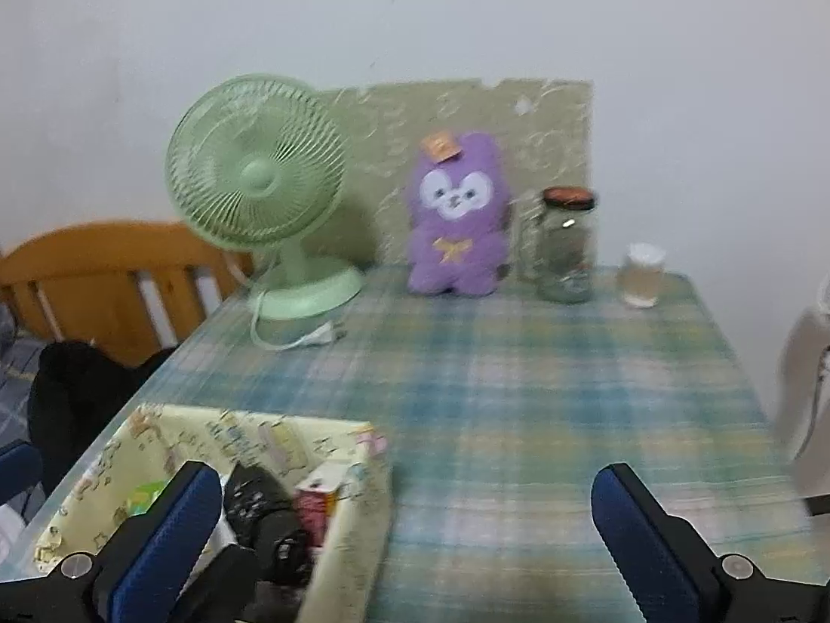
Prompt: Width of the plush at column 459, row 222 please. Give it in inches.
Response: 5.2 inches

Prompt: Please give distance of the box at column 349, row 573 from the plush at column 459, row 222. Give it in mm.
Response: 461 millimetres

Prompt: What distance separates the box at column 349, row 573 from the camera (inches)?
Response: 9.1 inches

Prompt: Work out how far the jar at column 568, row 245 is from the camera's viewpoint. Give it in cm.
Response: 55.3 centimetres

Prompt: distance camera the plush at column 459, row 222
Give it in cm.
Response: 58.6 centimetres

